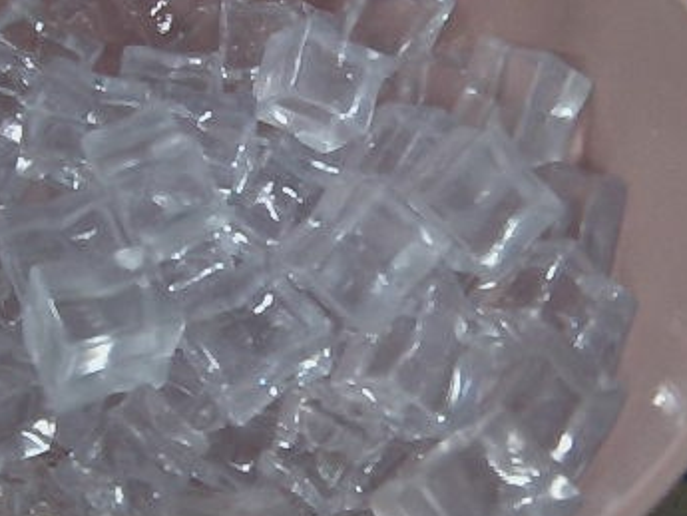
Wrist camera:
From the viewpoint, the spot at (327, 164) is farther than the spot at (287, 405) by approximately 3.0 cm.
From the viewpoint, the spot at (530, 156) is farther than the spot at (578, 373) by approximately 2.8 cm.
From the viewpoint, the spot at (492, 8) is farther than the spot at (44, 178) by approximately 3.7 cm.
In camera coordinates, the spot at (546, 196) has a depth of 19.3 cm.
